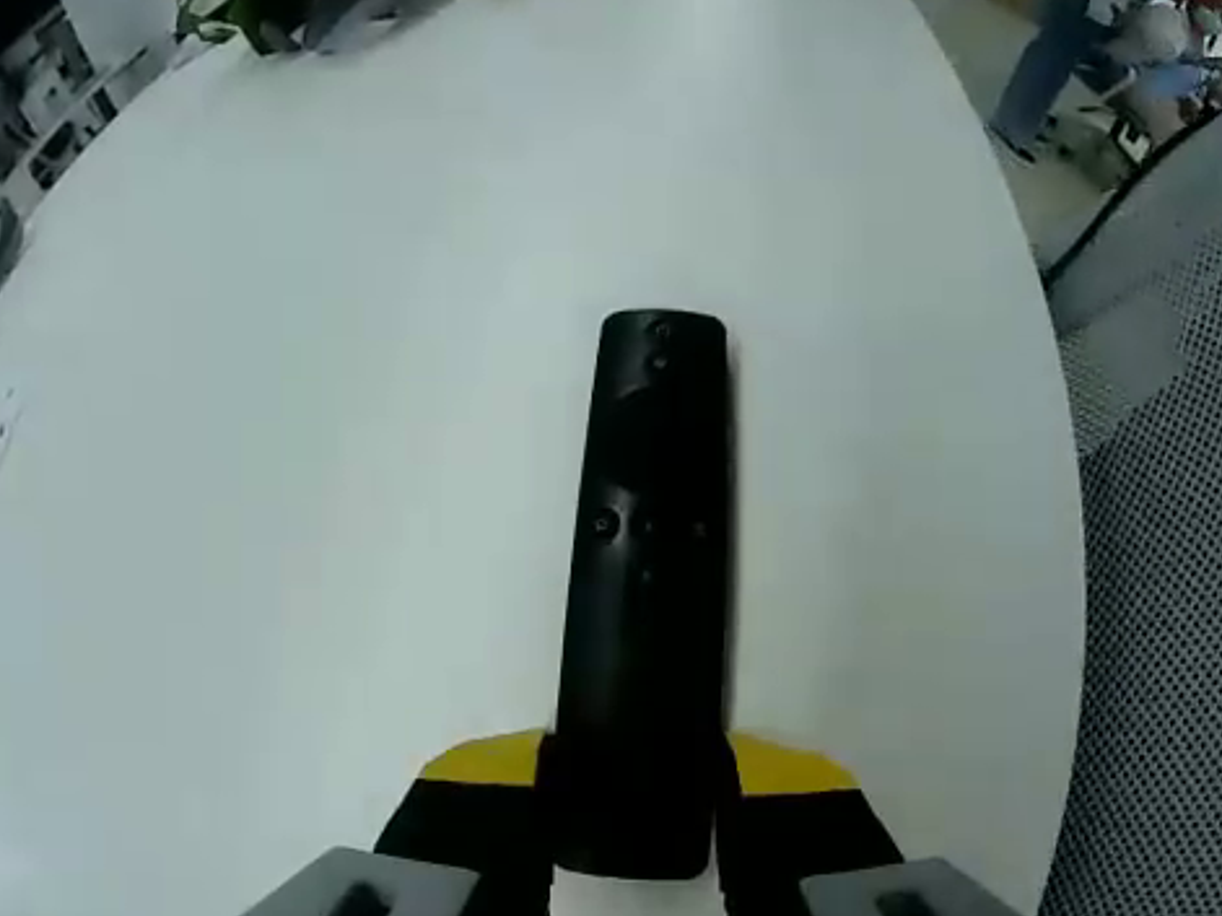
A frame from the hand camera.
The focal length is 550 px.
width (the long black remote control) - 3.6 cm
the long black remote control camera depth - 10.3 cm
